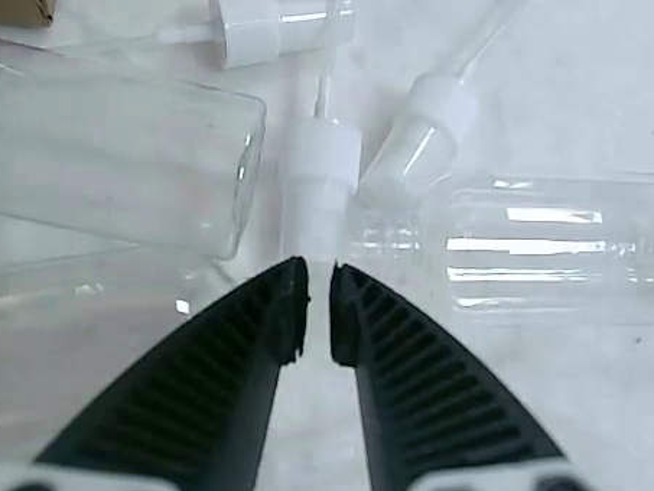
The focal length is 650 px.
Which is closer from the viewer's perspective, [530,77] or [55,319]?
[55,319]

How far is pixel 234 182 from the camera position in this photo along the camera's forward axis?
195 millimetres

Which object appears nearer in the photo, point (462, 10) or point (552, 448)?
point (552, 448)

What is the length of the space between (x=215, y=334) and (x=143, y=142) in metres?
0.10

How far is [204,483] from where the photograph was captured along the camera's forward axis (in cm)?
8.5

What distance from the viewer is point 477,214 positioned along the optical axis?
0.679 feet

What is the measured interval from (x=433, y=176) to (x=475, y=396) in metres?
0.11

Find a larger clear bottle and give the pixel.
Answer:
[64,158]

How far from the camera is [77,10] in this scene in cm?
20.8

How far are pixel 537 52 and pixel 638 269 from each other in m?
0.09

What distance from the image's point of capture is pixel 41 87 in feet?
0.64

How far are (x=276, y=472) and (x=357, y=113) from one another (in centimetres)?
11.2

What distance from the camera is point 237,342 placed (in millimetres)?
116

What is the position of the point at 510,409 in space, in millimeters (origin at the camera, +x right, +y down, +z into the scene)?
(27, 24, 96)

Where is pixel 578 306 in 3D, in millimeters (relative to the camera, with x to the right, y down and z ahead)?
(78, 19, 201)

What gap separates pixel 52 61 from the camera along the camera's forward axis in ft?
0.65

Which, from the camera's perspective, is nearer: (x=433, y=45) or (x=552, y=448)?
(x=552, y=448)

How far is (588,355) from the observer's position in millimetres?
196
